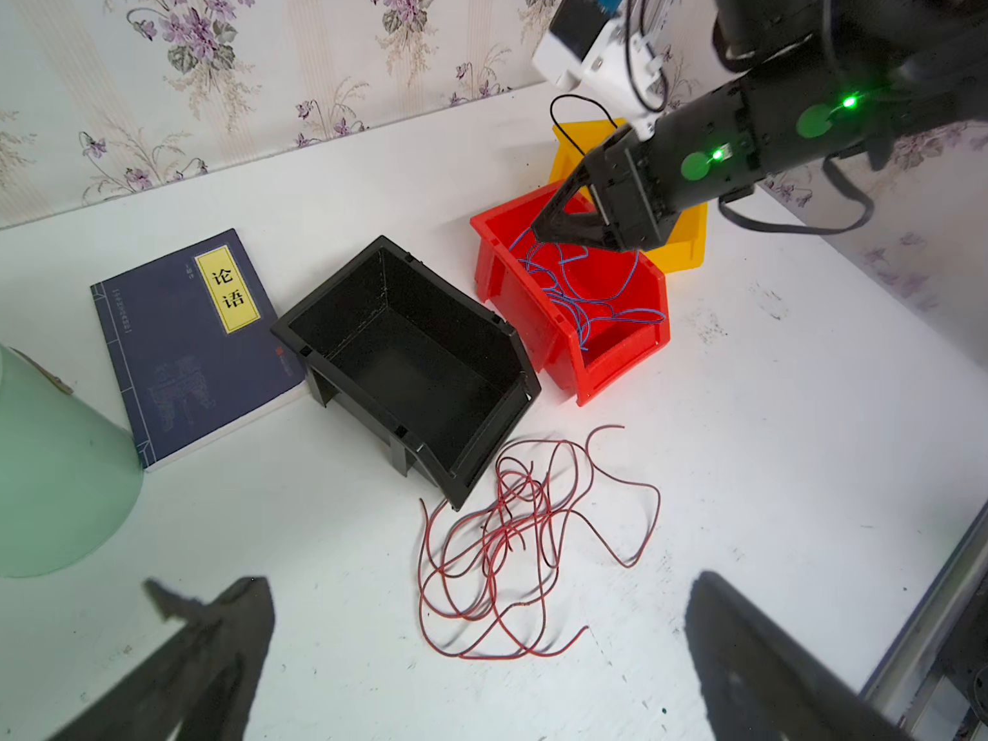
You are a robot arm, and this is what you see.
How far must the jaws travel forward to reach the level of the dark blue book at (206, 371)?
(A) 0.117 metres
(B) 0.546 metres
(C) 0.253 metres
C
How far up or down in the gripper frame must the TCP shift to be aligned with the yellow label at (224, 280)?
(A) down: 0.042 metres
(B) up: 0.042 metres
A
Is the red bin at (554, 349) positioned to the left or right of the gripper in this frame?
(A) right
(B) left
A
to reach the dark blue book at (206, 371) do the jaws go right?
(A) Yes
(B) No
B
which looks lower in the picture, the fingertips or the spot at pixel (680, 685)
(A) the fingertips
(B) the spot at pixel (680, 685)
B
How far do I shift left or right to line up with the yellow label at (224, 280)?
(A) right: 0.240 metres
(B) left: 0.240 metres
B
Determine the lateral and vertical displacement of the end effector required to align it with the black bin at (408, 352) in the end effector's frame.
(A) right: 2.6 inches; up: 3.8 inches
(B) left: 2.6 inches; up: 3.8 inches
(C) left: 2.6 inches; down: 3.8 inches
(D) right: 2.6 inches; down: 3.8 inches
C
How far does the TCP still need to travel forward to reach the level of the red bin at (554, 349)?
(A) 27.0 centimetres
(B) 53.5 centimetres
A
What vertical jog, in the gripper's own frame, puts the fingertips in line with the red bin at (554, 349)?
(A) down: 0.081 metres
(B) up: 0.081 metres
A
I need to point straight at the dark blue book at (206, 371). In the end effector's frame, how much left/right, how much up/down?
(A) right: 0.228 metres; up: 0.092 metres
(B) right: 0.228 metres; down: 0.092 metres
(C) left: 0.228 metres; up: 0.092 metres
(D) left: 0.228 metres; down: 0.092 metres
D
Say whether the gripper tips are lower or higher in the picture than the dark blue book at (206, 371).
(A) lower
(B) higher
A
